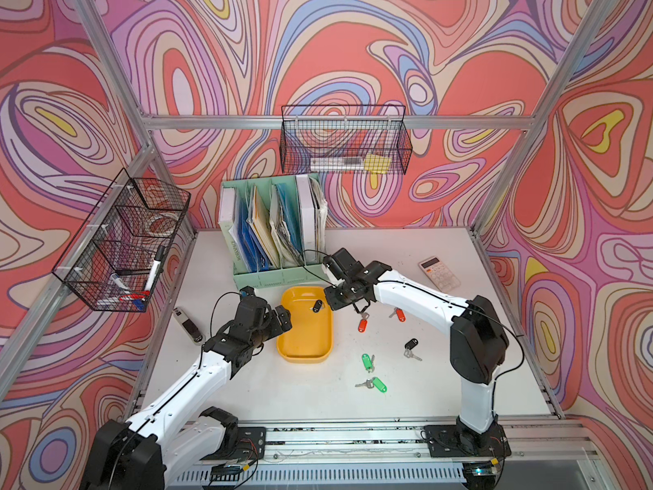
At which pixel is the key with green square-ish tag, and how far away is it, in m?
(375, 382), 0.848 m
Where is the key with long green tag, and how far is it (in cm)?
(368, 362), 88.7 cm
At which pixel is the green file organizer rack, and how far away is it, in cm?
(273, 228), 92.6 cm
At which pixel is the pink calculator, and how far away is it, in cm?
(435, 267), 108.8 cm
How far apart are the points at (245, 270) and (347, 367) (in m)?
0.454
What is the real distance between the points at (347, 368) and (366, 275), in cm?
37.2
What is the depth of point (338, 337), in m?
0.940
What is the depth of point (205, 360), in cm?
55.8
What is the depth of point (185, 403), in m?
0.472
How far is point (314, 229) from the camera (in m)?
0.990
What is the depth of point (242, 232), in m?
0.910
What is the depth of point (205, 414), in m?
0.657
